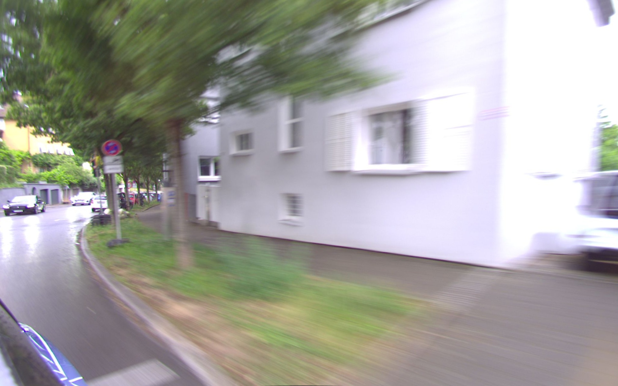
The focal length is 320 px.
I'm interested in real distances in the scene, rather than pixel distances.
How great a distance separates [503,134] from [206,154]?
45.6ft

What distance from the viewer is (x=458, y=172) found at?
5199 millimetres

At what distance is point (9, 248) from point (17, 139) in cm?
5029

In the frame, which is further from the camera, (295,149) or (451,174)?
(295,149)

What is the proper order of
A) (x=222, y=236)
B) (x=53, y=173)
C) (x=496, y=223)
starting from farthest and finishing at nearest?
(x=53, y=173), (x=222, y=236), (x=496, y=223)

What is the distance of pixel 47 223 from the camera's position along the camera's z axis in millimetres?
18793

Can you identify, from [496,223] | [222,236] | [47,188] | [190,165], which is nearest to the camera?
[496,223]

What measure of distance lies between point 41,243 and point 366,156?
36.3ft

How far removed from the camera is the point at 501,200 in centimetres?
475

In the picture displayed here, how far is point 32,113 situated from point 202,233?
39.4 feet

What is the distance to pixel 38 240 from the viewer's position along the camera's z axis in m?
11.6

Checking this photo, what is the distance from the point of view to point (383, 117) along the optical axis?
257 inches

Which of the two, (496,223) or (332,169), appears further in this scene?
(332,169)

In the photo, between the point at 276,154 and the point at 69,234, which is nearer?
the point at 276,154

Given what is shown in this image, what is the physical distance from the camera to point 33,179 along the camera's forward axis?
43.9 metres

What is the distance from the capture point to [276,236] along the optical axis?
8840 millimetres

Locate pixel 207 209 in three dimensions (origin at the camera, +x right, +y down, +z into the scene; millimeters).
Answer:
(-3881, 676, 12877)

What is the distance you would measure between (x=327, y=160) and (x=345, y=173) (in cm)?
62

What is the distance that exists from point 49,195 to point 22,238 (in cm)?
3784

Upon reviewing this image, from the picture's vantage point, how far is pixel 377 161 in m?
6.65

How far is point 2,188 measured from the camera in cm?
3320

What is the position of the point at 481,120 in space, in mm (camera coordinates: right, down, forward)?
(2715, -1062, 4918)

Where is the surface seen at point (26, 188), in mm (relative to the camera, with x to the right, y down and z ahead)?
(-31869, -319, 36854)
